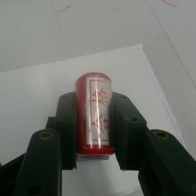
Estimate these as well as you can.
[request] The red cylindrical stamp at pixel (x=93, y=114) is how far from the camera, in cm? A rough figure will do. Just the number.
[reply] 9
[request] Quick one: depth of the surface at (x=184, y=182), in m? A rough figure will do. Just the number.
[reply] 0.05
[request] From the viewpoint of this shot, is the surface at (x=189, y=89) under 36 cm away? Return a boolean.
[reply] true
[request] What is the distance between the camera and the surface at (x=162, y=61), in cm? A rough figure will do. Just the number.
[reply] 16
